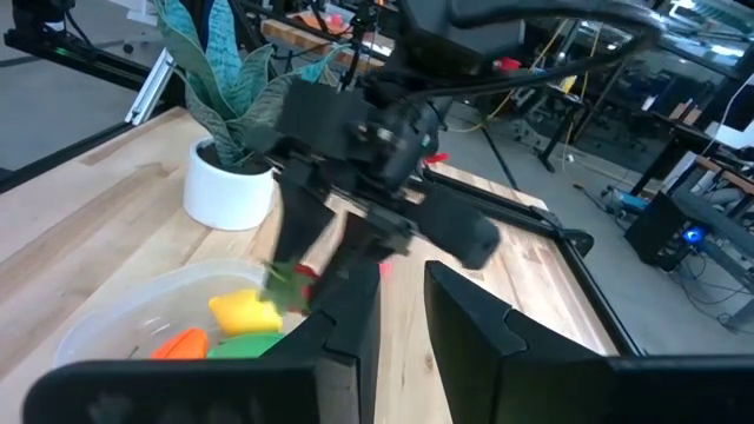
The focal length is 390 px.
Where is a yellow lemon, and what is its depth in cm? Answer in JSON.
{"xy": [247, 316], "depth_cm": 30.5}
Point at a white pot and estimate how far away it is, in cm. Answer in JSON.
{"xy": [226, 198], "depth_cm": 41.4}
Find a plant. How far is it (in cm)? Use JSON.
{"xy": [233, 100], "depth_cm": 37.8}
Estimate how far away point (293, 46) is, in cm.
153.8
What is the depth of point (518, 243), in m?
0.66
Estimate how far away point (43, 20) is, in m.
0.61
